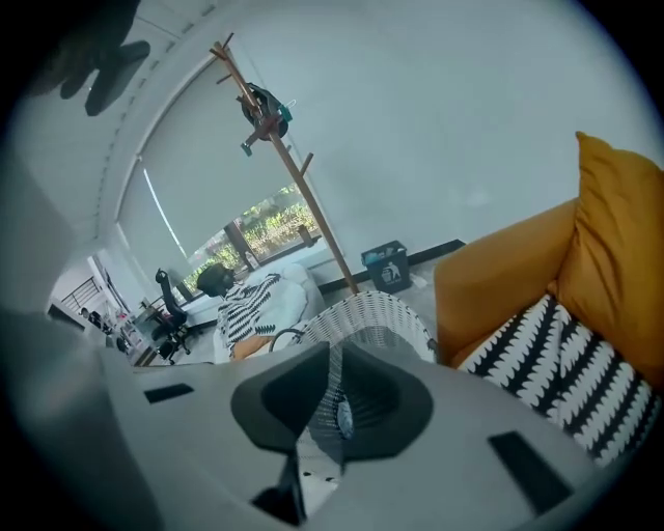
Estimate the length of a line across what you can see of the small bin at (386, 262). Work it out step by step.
True size ≈ 22.0 cm
Opposite edges: (371, 275), (406, 261)
Apparent size = √((406 - 371)² + (275 - 261)²) = 38 px
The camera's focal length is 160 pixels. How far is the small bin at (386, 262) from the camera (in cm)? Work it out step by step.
Depth = focal length · true size / apparent size = 160 · 22.0 / 38 = 92.6 cm
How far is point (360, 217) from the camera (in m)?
1.012
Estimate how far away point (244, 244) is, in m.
1.499
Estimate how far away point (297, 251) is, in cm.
142.3
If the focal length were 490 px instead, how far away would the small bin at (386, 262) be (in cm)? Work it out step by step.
Depth = focal length · true size / apparent size = 490 · 22.0 / 38 = 283.7 cm
